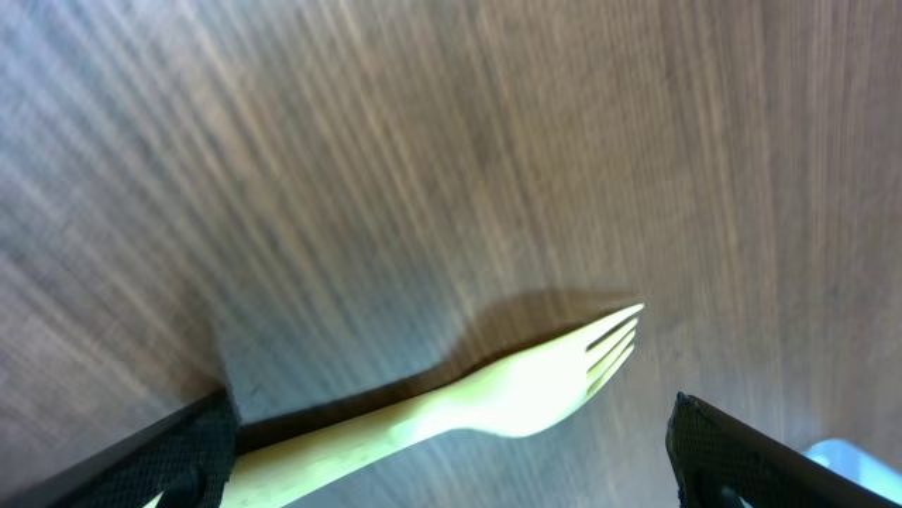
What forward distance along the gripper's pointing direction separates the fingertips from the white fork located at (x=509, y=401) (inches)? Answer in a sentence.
The approach-axis offset between the TCP and the white fork located at (x=509, y=401) is 0.7 inches.
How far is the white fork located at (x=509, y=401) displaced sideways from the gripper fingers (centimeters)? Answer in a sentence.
In the left-right direction, the white fork located at (x=509, y=401) is displaced from the claw by 1.6 centimeters right.
